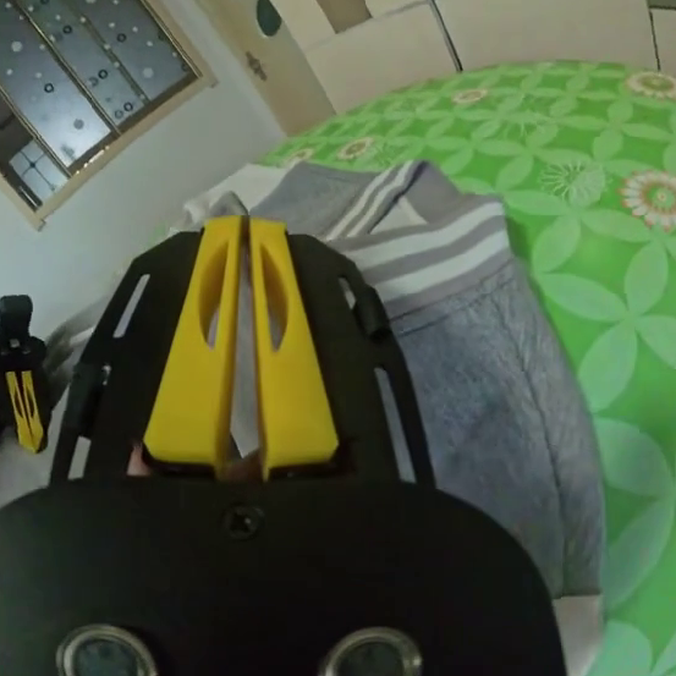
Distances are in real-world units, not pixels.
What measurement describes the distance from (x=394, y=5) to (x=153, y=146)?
1.734 metres

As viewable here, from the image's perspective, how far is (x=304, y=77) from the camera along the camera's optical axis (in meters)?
1.565

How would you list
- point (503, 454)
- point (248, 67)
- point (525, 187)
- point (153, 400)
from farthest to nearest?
1. point (248, 67)
2. point (525, 187)
3. point (503, 454)
4. point (153, 400)

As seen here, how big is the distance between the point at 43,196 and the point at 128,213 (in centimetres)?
55.5

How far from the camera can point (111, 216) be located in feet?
5.339

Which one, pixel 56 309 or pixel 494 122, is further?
pixel 56 309

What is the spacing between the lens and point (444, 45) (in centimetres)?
59.0

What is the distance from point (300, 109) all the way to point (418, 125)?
5.846 ft

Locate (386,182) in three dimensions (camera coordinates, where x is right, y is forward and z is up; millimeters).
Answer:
(57, 339, 159)

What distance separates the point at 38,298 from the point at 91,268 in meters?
0.391

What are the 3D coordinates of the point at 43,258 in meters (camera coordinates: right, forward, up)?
(-1.685, 1.436, 0.393)

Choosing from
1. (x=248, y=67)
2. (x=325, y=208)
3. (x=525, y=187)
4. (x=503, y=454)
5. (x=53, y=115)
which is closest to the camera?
(x=503, y=454)

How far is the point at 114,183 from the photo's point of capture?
156.6 centimetres

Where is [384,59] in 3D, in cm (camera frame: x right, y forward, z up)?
(16.4, 69.5, 69.1)

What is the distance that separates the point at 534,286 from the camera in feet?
0.736

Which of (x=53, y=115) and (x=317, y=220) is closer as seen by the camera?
(x=317, y=220)

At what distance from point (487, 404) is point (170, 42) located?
2.509m

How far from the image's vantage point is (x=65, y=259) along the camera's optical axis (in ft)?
5.010

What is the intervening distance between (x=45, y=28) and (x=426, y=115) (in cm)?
229.3

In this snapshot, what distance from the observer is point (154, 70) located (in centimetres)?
146.2

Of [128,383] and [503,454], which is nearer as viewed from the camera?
[128,383]

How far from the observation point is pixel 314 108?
1733mm

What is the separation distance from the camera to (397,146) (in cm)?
43.4
